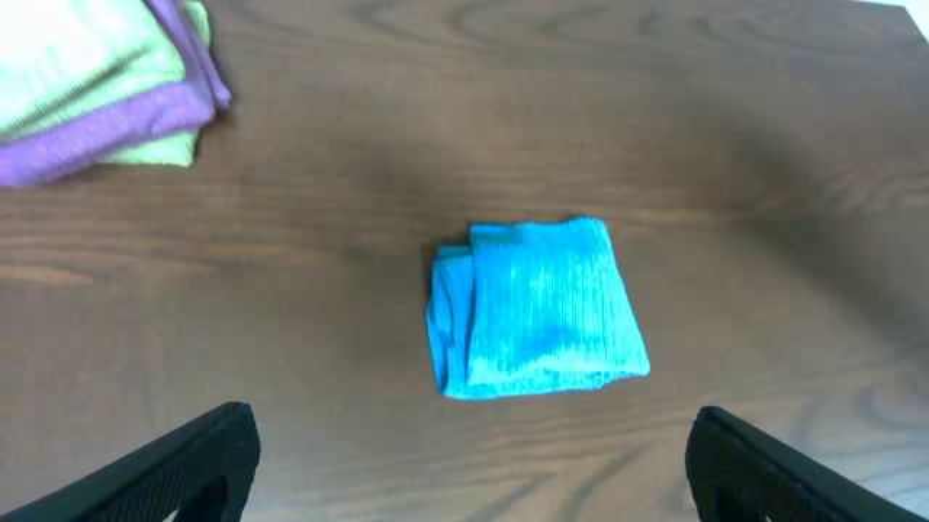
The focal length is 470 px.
Operator: Determine the axial distance between the fingertips and the pink-purple cloth seen at [172, 109]. In millimeters, please. Roughly is fine. Leave out the unit.
Robot: 242
Operator: How far forward of the tool tip is the blue cloth seen at [530, 321], along the tool axis? In millimeters, please. Roughly is fine. Leave out the unit.
Robot: 216
Operator: Before approaching the pink-purple cloth seen at [172, 109], how far must I move horizontally and vertically to be lined up? In millimeters, please. Roughly is fine. Leave out the unit. Positive means right and down.
Robot: -190, -28
Operator: Is the gripper more to the left than the blue cloth seen at [530, 321] is? (Y/N)
Robot: Y
